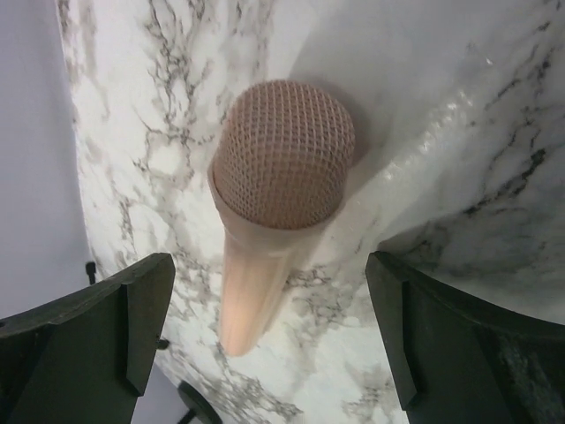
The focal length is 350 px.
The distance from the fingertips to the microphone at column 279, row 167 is six centimetres.
